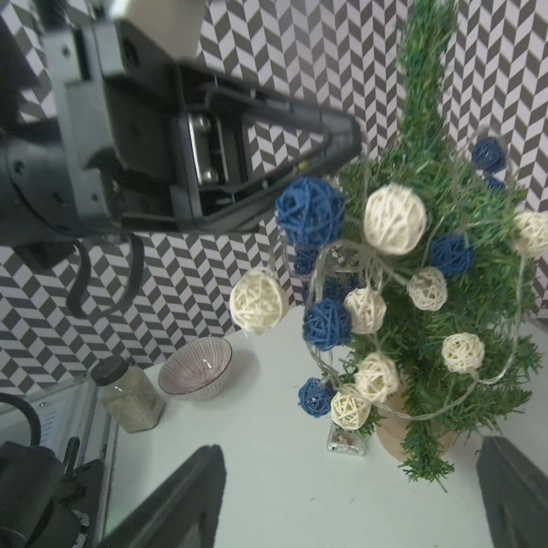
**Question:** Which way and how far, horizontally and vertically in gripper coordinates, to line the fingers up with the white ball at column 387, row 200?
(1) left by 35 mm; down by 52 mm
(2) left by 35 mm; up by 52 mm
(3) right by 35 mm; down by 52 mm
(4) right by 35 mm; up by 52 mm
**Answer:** (4) right by 35 mm; up by 52 mm

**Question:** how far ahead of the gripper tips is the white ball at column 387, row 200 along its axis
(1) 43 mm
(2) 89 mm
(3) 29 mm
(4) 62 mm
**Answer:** (2) 89 mm

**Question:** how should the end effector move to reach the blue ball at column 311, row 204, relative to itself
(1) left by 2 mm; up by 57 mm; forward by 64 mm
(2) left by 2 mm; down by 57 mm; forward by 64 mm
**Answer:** (1) left by 2 mm; up by 57 mm; forward by 64 mm

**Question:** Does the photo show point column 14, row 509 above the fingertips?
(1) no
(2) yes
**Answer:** (1) no

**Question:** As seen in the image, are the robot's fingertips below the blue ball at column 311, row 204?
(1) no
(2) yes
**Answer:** (2) yes

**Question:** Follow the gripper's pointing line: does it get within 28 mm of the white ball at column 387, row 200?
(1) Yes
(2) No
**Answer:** (2) No

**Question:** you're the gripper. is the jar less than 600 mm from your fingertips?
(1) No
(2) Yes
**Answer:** (2) Yes

